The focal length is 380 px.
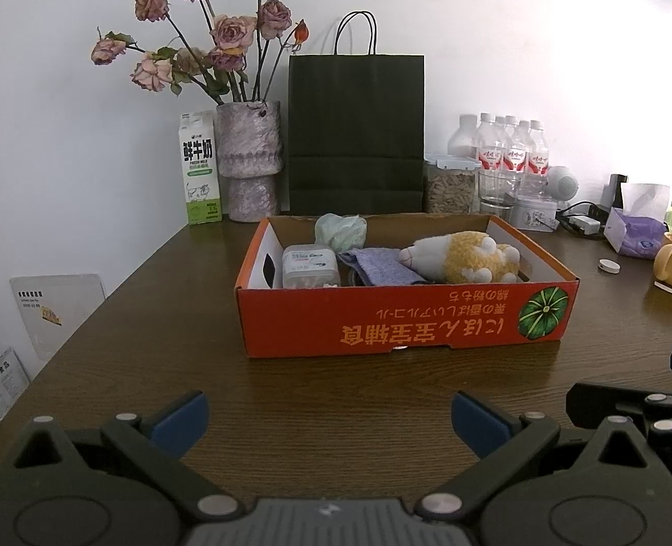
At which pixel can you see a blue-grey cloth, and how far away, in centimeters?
(378, 266), 41.2 centimeters

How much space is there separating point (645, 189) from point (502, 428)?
80.7 cm

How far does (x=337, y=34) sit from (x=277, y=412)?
70.8cm

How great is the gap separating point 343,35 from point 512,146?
1.425 feet

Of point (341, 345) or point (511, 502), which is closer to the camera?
point (511, 502)

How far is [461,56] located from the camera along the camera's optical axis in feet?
2.311

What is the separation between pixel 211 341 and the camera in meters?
0.373

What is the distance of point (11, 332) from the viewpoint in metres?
1.026

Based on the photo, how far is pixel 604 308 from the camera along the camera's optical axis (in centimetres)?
41.8

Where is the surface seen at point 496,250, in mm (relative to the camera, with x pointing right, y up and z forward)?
(175, 27, 393)

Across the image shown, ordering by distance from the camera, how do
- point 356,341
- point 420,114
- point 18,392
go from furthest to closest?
1. point 18,392
2. point 420,114
3. point 356,341

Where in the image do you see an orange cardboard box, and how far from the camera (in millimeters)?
(406,325), 333 millimeters

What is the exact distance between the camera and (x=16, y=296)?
37.74 inches

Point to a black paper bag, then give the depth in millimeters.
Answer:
(357,135), 682 millimeters

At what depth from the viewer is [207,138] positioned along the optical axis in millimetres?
707

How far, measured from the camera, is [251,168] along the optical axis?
70.4cm

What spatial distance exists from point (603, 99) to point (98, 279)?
56.10 inches

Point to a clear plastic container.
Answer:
(309,266)

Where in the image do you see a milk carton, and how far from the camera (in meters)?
(200, 169), 0.725 meters

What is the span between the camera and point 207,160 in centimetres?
72.2

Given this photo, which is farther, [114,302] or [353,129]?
[353,129]

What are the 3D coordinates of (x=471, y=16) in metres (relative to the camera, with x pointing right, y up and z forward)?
(0.295, 0.566, 0.662)
